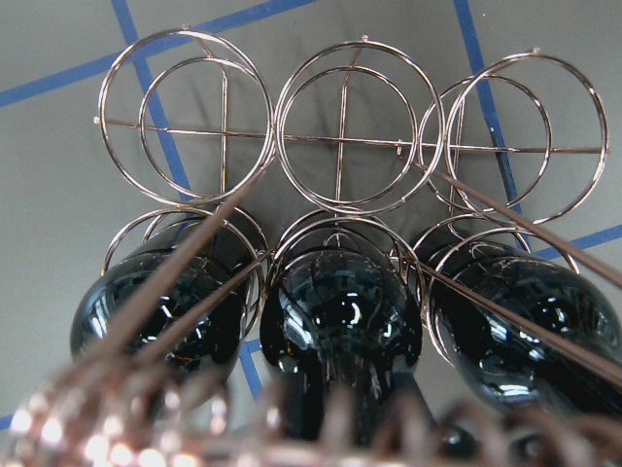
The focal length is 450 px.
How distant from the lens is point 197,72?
1.091 ft

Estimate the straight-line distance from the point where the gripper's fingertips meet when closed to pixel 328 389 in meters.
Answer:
0.033

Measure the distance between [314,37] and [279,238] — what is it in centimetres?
15.1

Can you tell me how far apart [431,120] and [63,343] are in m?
0.337

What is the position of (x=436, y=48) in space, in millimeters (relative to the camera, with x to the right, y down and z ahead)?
(91, -136, 332)

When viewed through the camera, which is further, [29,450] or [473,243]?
[473,243]

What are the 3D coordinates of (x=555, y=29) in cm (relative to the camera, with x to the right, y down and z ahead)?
(17.9, -15.0, 33.2)

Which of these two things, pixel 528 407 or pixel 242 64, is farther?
pixel 242 64

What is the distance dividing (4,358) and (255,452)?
1.150ft

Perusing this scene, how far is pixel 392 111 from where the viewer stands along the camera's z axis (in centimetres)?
33.7

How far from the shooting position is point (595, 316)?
183 mm

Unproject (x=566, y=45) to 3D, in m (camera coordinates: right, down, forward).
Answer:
(0.188, -0.140, 0.334)

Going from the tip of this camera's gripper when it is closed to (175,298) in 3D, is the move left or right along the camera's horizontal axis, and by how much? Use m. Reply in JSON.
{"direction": "left", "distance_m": 0.069}

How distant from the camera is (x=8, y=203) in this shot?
344 mm

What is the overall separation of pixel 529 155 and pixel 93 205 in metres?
0.335

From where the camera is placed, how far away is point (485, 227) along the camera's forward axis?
0.350 m

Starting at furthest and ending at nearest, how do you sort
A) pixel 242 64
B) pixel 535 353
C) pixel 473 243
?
pixel 242 64 → pixel 473 243 → pixel 535 353

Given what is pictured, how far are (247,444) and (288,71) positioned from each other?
11.01 inches

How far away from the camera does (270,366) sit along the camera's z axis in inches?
7.09

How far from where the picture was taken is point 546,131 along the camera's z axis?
34.2cm

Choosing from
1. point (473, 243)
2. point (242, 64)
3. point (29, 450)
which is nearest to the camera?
point (29, 450)

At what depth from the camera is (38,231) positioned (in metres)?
0.348

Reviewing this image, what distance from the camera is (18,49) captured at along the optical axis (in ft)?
1.076

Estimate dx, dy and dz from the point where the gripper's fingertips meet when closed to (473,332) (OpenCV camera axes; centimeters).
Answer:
(6.2, -1.2, 4.7)

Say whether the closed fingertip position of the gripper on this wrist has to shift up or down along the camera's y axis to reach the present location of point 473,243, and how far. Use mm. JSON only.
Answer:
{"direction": "up", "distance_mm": 52}

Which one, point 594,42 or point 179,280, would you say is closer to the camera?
point 179,280

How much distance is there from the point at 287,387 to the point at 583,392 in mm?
102
